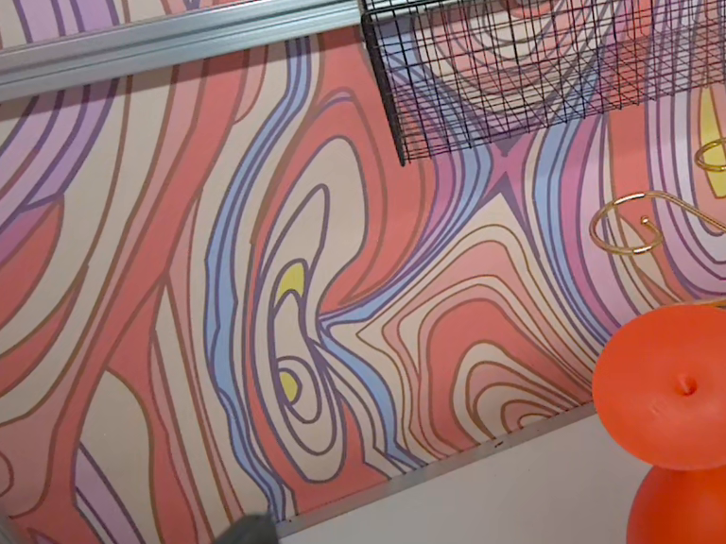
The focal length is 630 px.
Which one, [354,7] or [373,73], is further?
[373,73]

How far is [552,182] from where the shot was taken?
2.002 ft

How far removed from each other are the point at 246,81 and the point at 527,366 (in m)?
0.388

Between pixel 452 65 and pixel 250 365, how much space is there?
0.329 m

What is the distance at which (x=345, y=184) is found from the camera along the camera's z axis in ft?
1.995

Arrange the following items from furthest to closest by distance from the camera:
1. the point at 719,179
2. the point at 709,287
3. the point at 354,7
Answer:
1. the point at 709,287
2. the point at 719,179
3. the point at 354,7

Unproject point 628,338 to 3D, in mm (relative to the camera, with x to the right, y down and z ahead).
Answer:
(110, 28, 254)

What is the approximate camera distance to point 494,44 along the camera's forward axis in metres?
0.551

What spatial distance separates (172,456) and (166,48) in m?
0.367

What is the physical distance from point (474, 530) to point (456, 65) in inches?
16.10

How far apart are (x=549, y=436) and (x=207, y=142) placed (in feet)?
1.410

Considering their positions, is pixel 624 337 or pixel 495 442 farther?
pixel 495 442

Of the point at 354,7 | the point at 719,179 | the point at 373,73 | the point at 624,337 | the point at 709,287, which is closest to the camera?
the point at 624,337

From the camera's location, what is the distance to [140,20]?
54.7cm

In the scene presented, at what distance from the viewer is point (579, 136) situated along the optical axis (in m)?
0.590

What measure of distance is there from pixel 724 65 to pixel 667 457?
0.488 m

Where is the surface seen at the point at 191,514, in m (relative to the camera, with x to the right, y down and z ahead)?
(-0.151, 0.220, 0.750)

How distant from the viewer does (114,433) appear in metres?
0.704

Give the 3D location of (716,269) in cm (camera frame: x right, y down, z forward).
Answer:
(39.8, 0.4, 65.3)

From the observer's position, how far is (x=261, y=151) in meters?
0.594

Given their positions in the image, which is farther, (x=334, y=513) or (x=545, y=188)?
(x=334, y=513)

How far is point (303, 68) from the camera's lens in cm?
56.3

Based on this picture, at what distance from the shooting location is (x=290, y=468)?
0.734 meters
